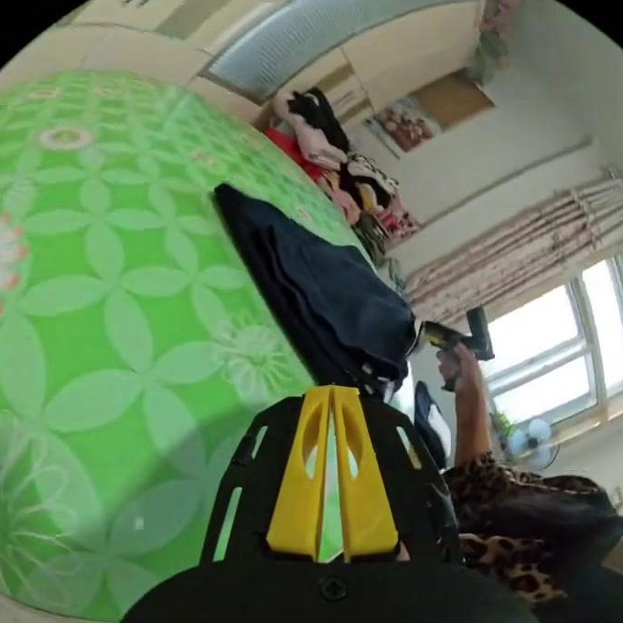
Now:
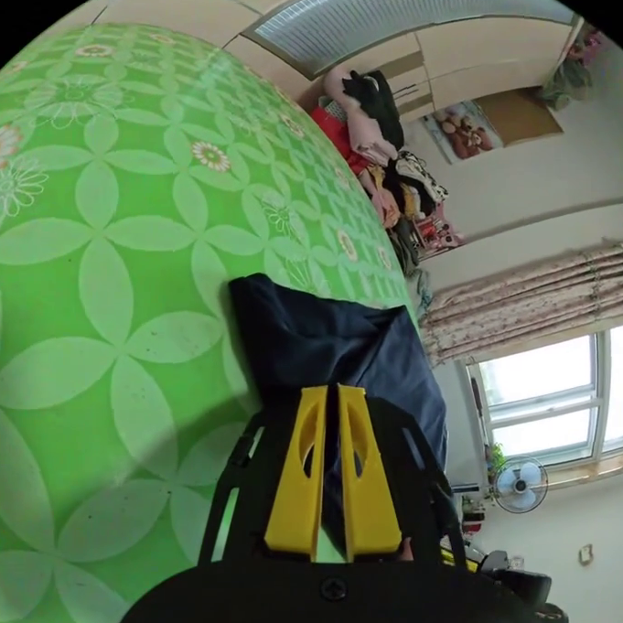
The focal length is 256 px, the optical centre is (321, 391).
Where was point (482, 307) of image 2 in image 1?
[453, 279]
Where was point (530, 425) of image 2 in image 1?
[528, 386]
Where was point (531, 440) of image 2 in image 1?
[534, 401]
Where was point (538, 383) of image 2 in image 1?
[526, 344]
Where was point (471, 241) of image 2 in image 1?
[431, 223]
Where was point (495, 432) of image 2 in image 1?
[496, 400]
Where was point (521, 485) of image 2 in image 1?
[533, 442]
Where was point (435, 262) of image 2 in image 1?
[402, 248]
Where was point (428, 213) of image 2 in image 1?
[386, 205]
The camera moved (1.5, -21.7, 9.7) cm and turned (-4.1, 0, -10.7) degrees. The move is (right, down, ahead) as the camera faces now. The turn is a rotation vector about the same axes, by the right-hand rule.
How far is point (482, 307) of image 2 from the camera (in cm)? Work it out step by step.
In image 1: (453, 279)
Lens distortion: too large to triangulate
Depth by eye ≈ 202.9 cm
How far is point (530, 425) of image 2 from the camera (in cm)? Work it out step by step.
In image 1: (528, 386)
Lens distortion: too large to triangulate
Depth by eye ≈ 306.7 cm
